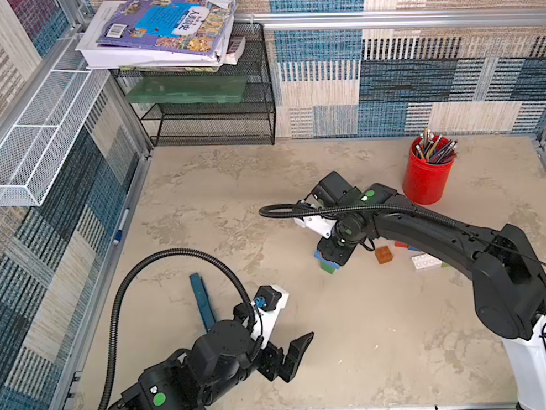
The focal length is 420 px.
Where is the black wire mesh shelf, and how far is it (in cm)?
(229, 102), 96.1 cm
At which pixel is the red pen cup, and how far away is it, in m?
(430, 159), 1.042 m
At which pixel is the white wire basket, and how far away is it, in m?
(20, 174), 0.711 m
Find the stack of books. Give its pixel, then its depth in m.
(150, 30), 0.810 m
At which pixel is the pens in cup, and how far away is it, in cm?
(435, 149), 104.0 cm
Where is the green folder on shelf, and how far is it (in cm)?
(140, 89), 102.7 cm
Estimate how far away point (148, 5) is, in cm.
87.1
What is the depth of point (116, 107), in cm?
111.7
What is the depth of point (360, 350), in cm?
85.7
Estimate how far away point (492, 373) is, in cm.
83.1
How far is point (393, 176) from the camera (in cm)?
115.1
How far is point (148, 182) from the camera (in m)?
1.143
